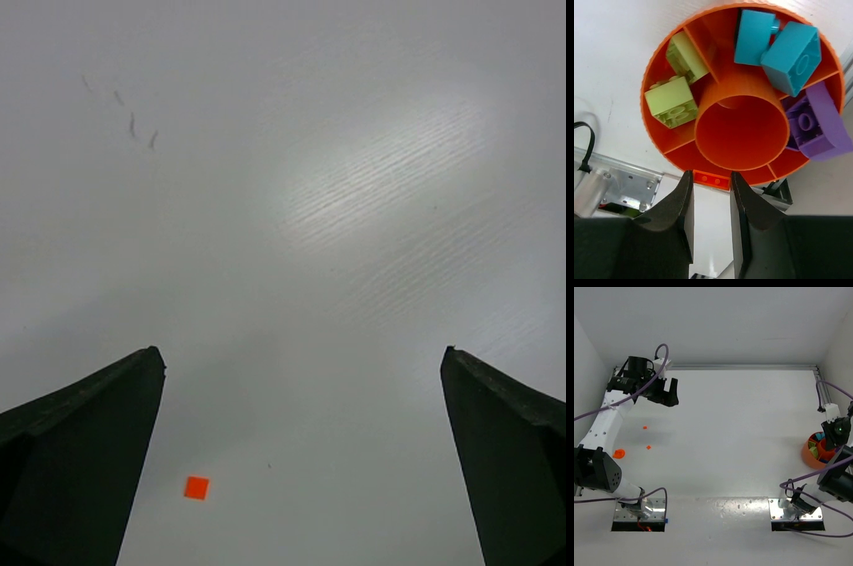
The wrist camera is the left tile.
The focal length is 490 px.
Query: The stray orange brick near [196, 488] sideways from the fingers: how far? Answer in a sentence.
Result: The off-center distance of the stray orange brick near [196, 488] from the gripper centerline is 9.1 cm to the left.
